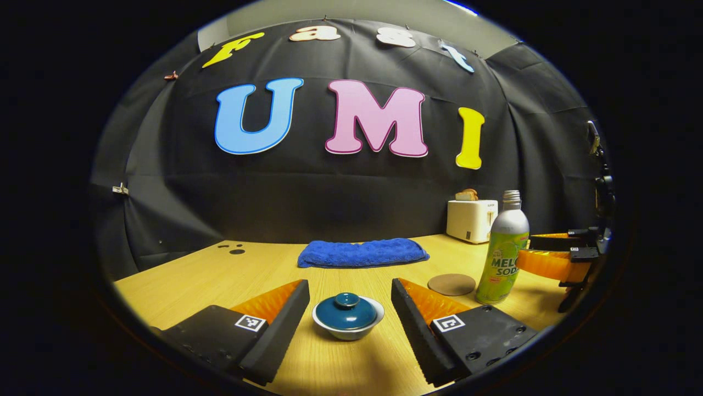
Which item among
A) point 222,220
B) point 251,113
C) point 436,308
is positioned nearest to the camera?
point 436,308

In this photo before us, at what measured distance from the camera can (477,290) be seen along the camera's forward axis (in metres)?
0.178

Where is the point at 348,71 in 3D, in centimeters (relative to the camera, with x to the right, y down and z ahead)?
(-0.7, -56.4, 47.9)

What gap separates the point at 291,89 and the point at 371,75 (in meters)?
0.299

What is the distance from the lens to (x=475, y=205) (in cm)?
45.4

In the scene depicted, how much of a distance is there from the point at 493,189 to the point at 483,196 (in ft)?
0.231

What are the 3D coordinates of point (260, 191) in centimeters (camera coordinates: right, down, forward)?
(-29.2, -4.8, 51.8)

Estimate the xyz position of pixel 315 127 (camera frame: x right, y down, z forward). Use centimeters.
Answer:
(-11.0, -27.5, 50.0)

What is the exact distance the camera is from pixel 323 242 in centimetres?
53.3

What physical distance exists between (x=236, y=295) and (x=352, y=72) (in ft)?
2.668

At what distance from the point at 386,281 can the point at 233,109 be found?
2.472 feet

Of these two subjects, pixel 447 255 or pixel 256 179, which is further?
pixel 256 179

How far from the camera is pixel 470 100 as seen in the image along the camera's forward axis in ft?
1.693

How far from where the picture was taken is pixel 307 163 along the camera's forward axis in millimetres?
517

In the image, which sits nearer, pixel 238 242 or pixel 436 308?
pixel 436 308

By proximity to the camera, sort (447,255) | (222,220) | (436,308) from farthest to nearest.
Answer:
(222,220), (447,255), (436,308)

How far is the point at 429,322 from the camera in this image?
7.2cm

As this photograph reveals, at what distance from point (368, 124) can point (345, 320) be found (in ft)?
1.839

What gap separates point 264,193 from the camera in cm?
52.2

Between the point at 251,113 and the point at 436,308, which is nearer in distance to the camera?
the point at 436,308

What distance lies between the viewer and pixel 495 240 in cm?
15.9

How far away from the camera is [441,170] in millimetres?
561

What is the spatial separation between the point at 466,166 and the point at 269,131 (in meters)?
0.719
